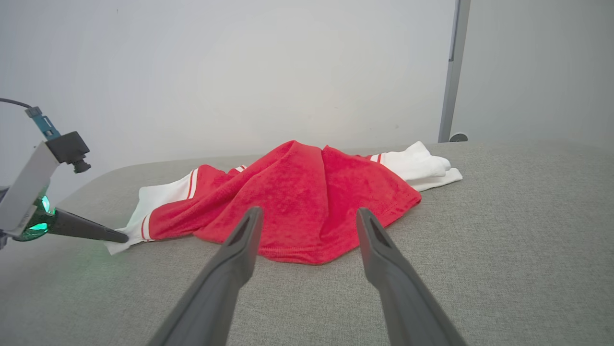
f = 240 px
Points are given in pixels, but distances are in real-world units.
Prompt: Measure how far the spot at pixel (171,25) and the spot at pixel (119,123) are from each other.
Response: Approximately 38.1 cm.

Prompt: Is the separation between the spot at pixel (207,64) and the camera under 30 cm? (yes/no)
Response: No.

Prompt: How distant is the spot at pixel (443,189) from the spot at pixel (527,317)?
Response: That's roughly 15.6 cm.

